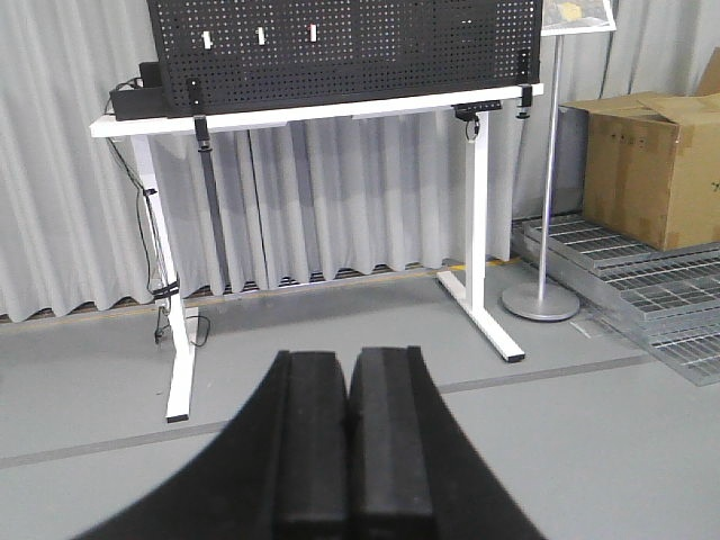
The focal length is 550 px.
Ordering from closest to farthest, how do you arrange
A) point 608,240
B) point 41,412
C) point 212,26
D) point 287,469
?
point 287,469 → point 212,26 → point 41,412 → point 608,240

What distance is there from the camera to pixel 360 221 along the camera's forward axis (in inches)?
89.54

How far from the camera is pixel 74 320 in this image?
2194 mm

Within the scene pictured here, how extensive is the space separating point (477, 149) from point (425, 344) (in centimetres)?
66.8

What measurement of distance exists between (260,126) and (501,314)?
1135mm

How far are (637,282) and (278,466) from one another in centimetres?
207.8

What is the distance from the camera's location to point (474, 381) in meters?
1.661

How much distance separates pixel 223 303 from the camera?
2.261 meters

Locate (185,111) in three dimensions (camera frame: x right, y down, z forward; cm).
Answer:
(-39.4, -32.6, 135.8)

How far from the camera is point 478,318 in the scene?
1.968 meters

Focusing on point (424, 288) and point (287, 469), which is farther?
point (424, 288)

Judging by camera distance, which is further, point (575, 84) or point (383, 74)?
point (575, 84)

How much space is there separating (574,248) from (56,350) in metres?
1.914

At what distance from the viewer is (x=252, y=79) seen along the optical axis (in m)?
1.366

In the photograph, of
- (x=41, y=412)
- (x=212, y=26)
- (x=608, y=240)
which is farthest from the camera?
(x=608, y=240)

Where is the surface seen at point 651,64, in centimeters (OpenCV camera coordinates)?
(132.8, -78.6, 242.3)

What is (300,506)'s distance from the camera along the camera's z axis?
0.258 feet

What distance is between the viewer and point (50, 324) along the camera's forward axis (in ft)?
7.163

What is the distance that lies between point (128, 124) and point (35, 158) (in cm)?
88.6

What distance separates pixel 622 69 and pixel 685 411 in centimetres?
154.4

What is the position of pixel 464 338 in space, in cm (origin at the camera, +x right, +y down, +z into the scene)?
(40.3, 31.7, 189.5)

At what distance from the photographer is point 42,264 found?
6.869 ft

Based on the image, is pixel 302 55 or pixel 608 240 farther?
pixel 608 240
